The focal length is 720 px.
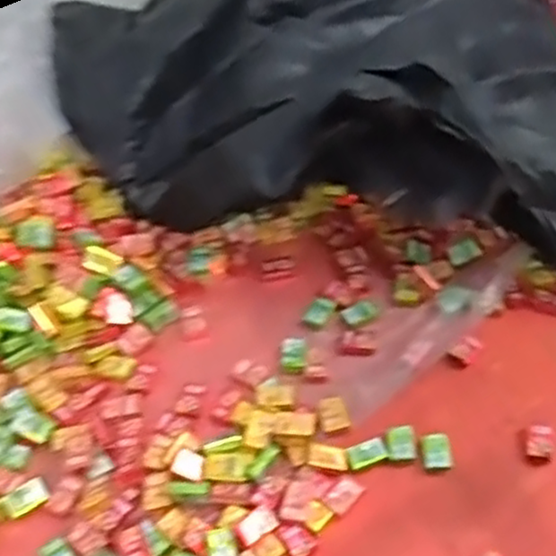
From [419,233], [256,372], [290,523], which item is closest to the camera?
[290,523]

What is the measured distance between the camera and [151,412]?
0.514m

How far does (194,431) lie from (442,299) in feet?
0.691

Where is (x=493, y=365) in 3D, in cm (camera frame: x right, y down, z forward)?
(15.6, 6.3, 50.1)

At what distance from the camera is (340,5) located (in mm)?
615

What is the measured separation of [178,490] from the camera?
18.39 inches

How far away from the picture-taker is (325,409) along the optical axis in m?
0.494

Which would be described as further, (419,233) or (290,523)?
(419,233)

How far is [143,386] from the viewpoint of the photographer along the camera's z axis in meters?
0.533

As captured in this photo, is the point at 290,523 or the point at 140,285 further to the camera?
the point at 140,285

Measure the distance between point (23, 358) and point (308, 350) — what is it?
211 millimetres

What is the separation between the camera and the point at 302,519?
437mm

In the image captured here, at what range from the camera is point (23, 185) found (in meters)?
0.640

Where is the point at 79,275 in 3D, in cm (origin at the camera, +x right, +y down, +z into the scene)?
(-14.8, 0.2, 57.4)

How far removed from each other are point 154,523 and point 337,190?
297 millimetres

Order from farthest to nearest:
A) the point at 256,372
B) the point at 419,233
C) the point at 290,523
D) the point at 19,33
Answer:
1. the point at 19,33
2. the point at 419,233
3. the point at 256,372
4. the point at 290,523

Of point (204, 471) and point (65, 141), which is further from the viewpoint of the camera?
point (65, 141)

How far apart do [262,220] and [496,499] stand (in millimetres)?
307

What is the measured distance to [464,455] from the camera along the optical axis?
455 millimetres

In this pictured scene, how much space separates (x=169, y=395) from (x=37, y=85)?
0.266 meters

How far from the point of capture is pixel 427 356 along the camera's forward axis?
1.674 ft

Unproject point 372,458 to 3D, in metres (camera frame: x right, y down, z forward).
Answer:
(0.063, 0.121, 0.463)

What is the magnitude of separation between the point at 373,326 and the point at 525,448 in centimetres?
14.8
